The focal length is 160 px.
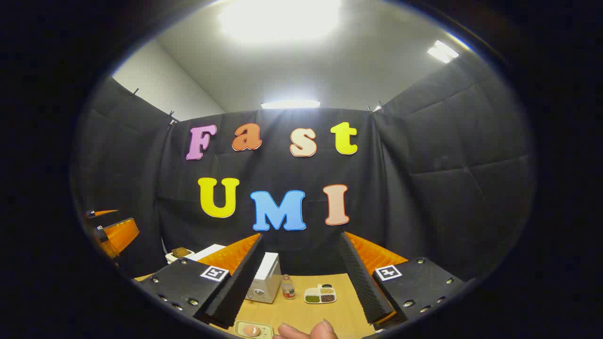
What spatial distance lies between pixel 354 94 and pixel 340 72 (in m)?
0.688

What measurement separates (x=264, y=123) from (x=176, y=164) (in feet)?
2.575

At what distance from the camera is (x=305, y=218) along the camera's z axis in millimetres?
847

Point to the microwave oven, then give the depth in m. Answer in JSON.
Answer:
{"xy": [264, 280], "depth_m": 0.415}

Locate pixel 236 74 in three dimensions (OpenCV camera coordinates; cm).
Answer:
(-103.9, -175.2, 170.1)

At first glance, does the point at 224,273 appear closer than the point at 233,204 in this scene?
Yes

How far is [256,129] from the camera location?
0.985 metres

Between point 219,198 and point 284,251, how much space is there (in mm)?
554

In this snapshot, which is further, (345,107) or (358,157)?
(345,107)

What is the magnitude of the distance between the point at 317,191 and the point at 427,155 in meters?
0.690

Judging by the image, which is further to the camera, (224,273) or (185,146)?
(185,146)

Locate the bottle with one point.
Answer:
(287, 287)

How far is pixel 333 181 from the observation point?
3.003ft

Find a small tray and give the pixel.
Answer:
(253, 328)

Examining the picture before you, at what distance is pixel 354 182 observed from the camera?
922 millimetres

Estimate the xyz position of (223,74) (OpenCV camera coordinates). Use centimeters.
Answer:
(-124.1, -175.5, 162.2)

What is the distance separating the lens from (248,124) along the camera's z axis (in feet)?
3.277

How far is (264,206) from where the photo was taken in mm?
848

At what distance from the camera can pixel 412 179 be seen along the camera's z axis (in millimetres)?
691

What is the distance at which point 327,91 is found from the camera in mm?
2295
